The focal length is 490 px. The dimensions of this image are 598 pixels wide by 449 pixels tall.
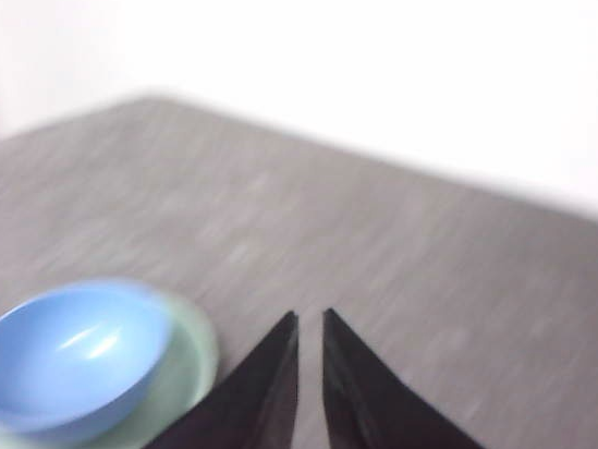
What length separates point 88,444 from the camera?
348 millimetres

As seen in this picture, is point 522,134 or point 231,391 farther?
point 522,134

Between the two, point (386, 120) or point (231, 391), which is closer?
point (231, 391)

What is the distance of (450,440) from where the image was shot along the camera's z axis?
71mm

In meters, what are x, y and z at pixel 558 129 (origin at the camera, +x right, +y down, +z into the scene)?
(0.339, -0.125, 0.636)

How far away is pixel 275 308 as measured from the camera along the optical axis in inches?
19.13

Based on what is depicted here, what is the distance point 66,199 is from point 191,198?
0.523 ft

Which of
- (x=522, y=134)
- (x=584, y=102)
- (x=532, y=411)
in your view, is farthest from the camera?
(x=522, y=134)

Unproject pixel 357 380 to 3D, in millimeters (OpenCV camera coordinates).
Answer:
(10, 27, 87)

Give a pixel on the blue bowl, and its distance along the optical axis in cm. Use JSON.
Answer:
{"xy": [65, 354], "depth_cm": 40.8}

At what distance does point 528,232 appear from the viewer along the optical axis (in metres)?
0.618

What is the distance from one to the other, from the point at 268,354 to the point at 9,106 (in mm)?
1509

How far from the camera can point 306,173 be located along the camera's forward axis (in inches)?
29.05

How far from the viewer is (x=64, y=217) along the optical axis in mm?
615

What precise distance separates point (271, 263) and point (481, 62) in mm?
392

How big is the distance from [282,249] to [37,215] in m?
0.311

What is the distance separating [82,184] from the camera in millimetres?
689

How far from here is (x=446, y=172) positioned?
2.457ft
